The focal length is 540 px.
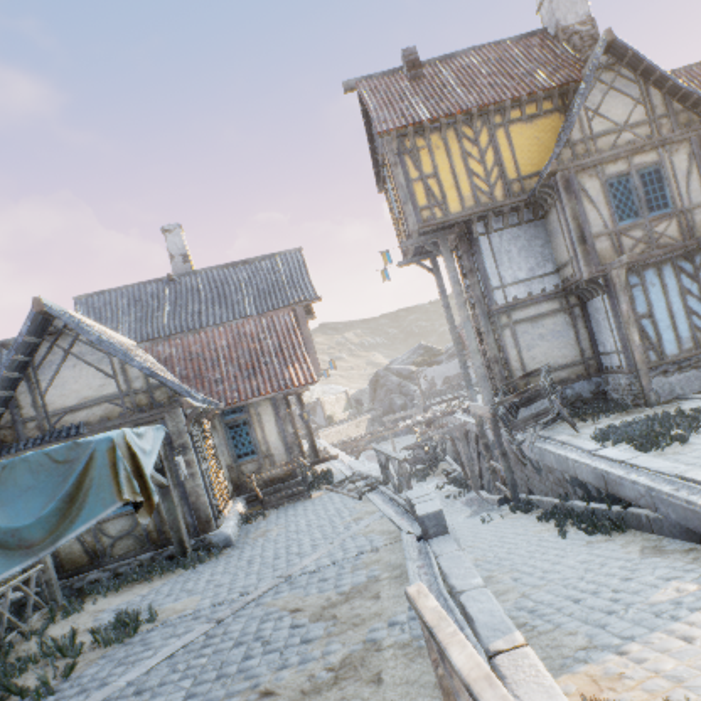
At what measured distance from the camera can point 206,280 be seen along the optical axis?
25463 millimetres

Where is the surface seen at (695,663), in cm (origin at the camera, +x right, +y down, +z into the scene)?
(268, 243, 380)

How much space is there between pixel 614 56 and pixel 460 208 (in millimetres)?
5685

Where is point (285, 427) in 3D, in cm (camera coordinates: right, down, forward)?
(-212, 263, 1831)

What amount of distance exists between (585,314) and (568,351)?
1.31 m

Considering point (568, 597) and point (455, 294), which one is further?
point (455, 294)

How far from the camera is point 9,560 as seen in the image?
8872mm

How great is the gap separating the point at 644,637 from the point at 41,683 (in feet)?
24.5

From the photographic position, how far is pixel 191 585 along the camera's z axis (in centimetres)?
1010

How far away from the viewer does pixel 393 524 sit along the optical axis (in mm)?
10042

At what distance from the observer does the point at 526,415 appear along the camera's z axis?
1420 cm

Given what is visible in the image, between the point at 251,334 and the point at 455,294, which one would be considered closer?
the point at 455,294

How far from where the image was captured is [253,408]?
18.2m

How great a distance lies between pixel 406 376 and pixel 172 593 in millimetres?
53253

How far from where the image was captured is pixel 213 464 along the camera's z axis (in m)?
15.0

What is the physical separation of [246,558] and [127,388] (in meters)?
5.07

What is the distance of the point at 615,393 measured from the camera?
1571 cm

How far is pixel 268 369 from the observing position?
18646 millimetres

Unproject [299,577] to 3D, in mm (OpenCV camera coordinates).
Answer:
(-814, 3711, 8652)

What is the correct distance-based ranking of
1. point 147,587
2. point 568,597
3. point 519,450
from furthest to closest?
point 519,450 → point 147,587 → point 568,597

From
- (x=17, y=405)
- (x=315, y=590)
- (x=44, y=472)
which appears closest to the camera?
(x=315, y=590)

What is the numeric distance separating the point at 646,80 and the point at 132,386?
1577cm

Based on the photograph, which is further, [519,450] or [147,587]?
[519,450]
